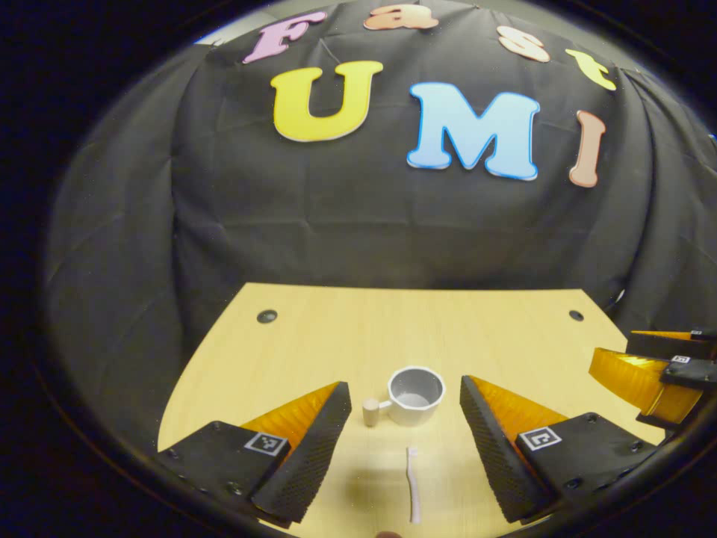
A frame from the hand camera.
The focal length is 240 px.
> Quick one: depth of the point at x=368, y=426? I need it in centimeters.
33.0 cm
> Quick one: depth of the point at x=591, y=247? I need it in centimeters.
63.8 cm
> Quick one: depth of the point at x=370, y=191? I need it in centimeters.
69.7 cm
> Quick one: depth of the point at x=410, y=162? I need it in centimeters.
63.2 cm
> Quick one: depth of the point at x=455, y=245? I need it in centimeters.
72.4 cm
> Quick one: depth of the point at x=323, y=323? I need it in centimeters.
60.5 cm
